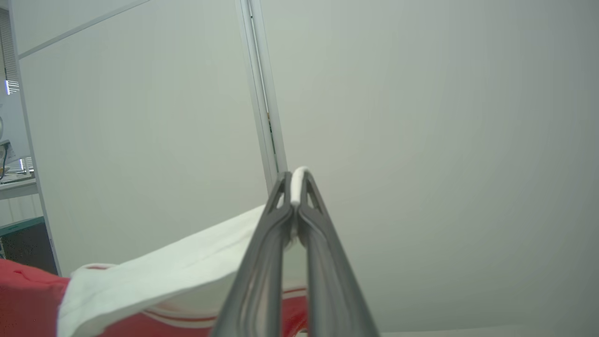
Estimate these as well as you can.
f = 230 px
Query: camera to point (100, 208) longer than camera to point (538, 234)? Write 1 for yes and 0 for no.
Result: 1
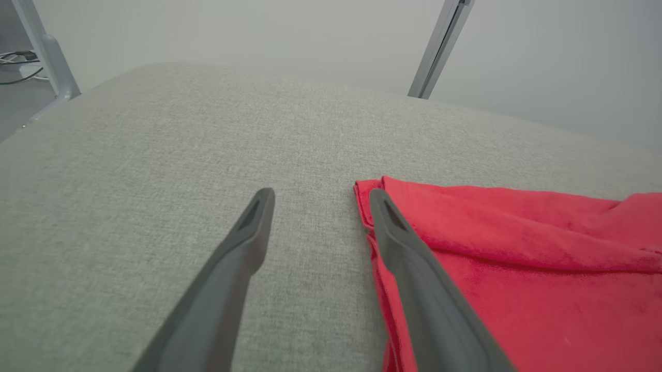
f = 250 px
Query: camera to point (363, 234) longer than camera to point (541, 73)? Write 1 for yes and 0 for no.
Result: 0
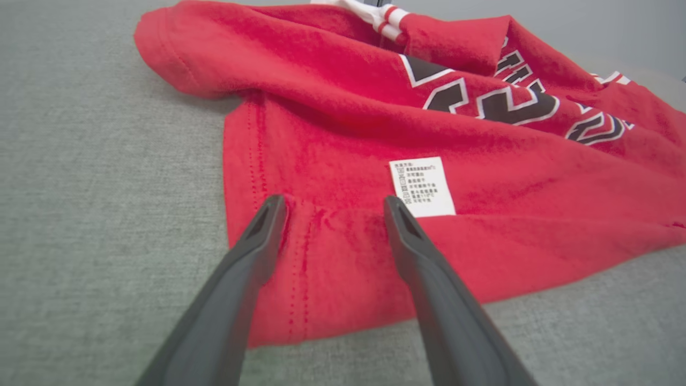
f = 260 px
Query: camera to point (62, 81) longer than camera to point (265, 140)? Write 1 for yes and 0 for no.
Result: 1
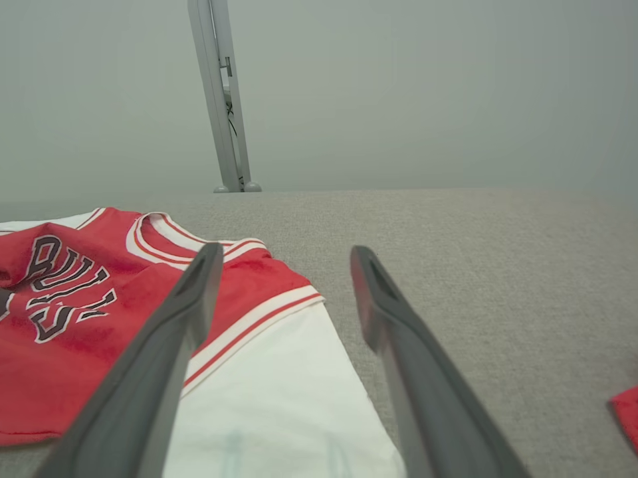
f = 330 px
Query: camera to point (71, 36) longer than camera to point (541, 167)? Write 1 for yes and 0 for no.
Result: 0
